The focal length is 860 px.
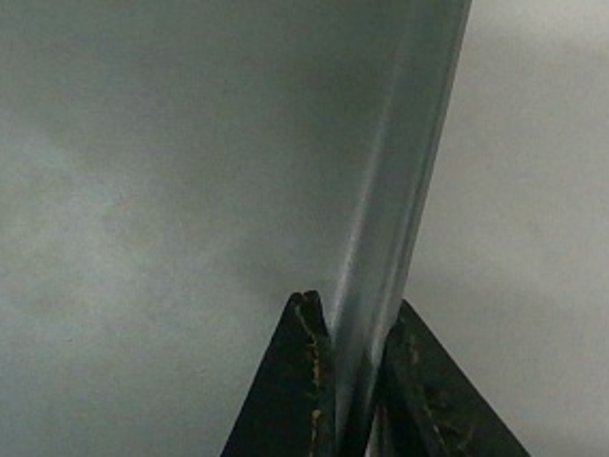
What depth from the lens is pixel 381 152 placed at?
0.105m

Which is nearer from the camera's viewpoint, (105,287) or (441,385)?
(441,385)

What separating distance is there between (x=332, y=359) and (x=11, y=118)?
62 mm

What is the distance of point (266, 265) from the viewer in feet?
0.358

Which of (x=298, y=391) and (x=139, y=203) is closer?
(x=298, y=391)

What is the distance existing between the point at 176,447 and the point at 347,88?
50 mm

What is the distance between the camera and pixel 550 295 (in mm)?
168

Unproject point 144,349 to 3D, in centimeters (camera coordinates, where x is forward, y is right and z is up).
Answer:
(11.2, -2.1, -1.5)

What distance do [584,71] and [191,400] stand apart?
0.109 metres

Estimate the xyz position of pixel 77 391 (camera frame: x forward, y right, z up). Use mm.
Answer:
(114, -30, -21)

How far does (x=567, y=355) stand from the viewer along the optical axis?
0.165m

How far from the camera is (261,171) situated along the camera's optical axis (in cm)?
10.9

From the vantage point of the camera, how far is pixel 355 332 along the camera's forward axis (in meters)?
0.095

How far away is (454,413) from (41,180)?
66 mm

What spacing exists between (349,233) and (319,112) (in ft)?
0.051

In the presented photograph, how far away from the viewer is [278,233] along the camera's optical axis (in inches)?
4.28

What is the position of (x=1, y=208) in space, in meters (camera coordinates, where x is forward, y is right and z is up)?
(0.120, -0.043, 0.003)

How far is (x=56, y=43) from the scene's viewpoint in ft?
0.392

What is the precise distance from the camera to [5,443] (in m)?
0.117
